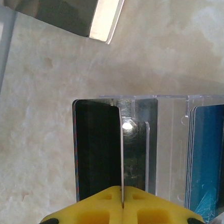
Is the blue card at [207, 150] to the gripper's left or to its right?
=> right
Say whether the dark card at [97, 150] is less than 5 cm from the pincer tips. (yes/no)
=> yes
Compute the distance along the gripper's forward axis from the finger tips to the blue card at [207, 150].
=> approx. 3.9 cm
